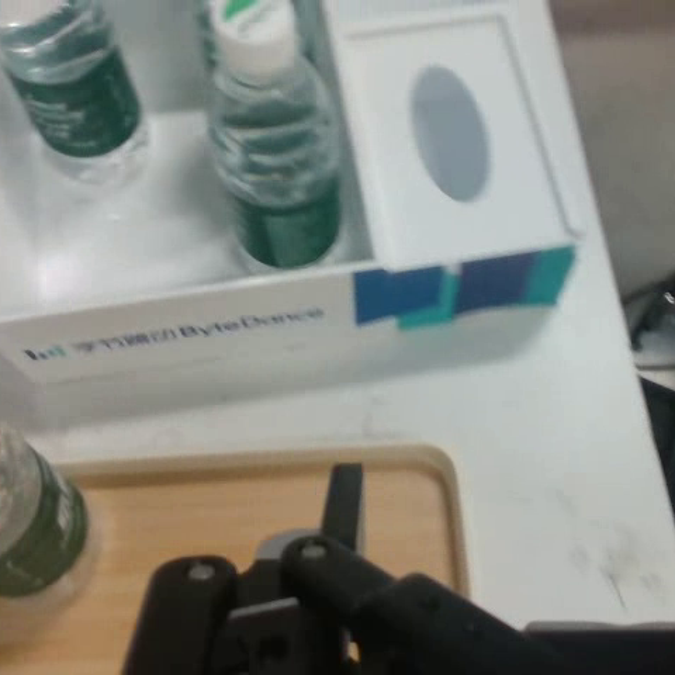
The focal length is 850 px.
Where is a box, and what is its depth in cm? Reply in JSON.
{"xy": [101, 281], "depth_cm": 48.7}
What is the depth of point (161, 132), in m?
0.53
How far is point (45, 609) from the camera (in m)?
0.41
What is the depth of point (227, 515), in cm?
43.4
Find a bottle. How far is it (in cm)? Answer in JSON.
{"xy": [58, 49], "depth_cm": 41.5}
